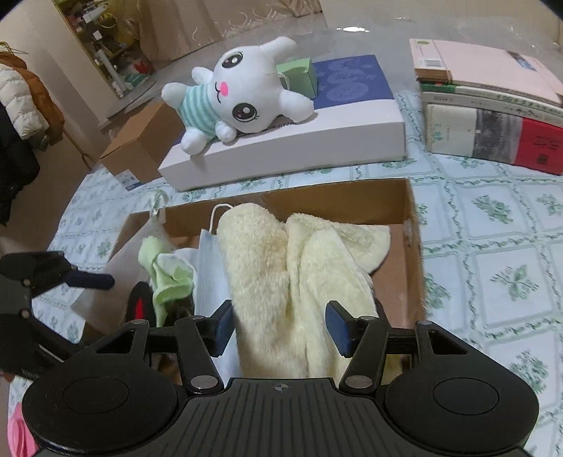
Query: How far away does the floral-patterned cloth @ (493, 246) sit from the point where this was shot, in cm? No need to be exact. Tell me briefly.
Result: Looks like 19 centimetres.
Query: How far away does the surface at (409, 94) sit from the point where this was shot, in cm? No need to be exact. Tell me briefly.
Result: Looks like 36 centimetres.
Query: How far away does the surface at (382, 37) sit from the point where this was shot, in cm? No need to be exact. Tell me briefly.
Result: Looks like 55 centimetres.
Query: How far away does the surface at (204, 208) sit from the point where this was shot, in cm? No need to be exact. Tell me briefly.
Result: Looks like 27 centimetres.
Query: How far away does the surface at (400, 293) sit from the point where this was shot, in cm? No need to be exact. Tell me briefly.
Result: Looks like 21 centimetres.
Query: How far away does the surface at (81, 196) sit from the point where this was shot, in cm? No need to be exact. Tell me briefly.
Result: Looks like 59 centimetres.
